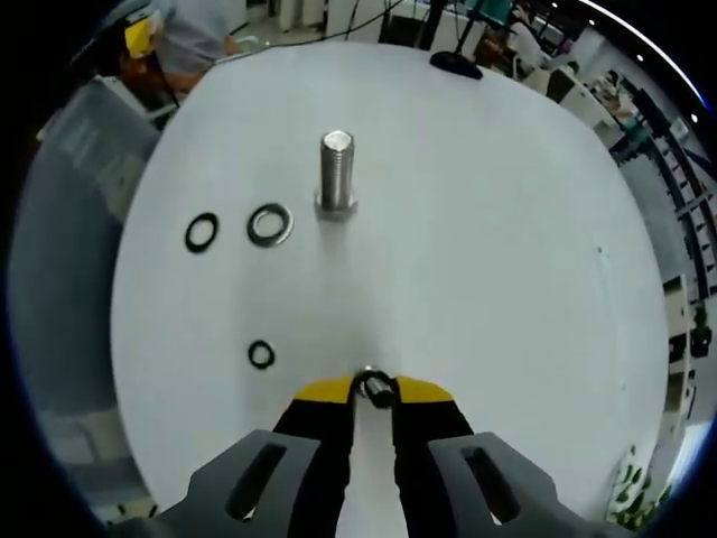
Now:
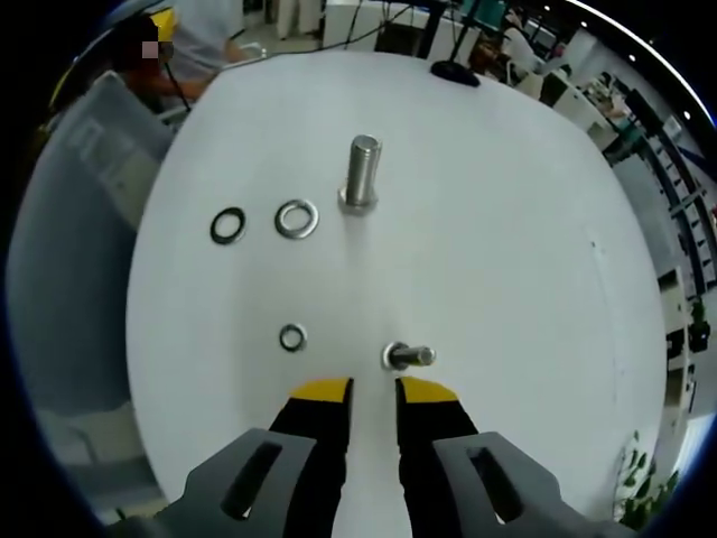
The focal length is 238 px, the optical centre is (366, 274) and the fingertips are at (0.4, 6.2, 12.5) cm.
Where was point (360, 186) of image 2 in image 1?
[335, 189]
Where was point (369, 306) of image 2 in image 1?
[345, 318]
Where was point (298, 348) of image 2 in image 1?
[268, 364]
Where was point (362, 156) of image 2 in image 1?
[334, 157]
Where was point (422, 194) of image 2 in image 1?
[412, 195]
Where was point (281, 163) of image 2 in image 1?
[260, 164]
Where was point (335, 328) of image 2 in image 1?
[307, 343]
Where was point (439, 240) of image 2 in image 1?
[430, 246]
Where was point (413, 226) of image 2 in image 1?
[400, 232]
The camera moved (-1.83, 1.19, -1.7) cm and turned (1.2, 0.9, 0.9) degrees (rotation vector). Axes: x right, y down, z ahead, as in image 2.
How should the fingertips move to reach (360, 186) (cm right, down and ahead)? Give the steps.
Same point in image 1: (335, 189)
Lens distortion: small
With the camera's turn undone = (335, 189) rotated by (-1.2, -0.9, -0.9) degrees = (330, 195)
Disparity in x = 330 - 360 = -30 px
Pixels from centre = 330 - 366 = -36 px
Depth = (focal length * move right - pixels from centre * move ahead) / disparity = (238 * (-1.83) - (-36) * (-1.7)) / (-30) = (-435.54 - 61.2) / (-30) = -496.74 / (-30) = 16.6 cm
Right of the camera: about -0.4 cm
Down from the camera: about -6.4 cm
From the fingertips = (right, down, depth) - fingertips = (-0.4, -6.4, 16.6) - (0.4, 6.2, 12.5) = (-0.8, -12.6, 4.1) cm
Would closing now pinch that exact spot? no
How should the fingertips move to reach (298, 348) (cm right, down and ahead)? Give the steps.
Same point in image 1: (268, 364)
Lens distortion: too large to triangulate
Depth: about 14.8 cm
Right of the camera: about -4.5 cm
Down from the camera: about 4.9 cm
From the fingertips = (right, down, depth) - fingertips = (-4.5, 4.9, 14.8) - (0.4, 6.2, 12.5) = (-4.9, -1.3, 2.3) cm
Would closing now pinch that exact spot? no
